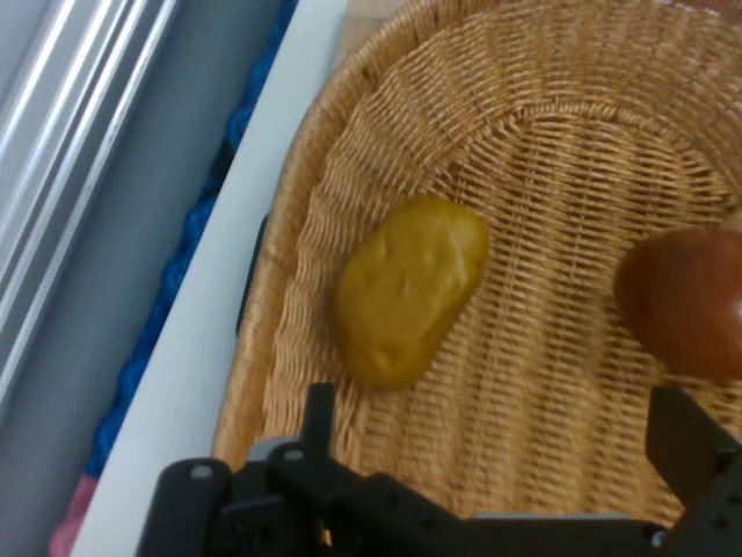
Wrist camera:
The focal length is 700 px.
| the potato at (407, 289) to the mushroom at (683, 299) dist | 11.1 cm |
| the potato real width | 5.5 cm |
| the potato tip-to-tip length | 9.2 cm |
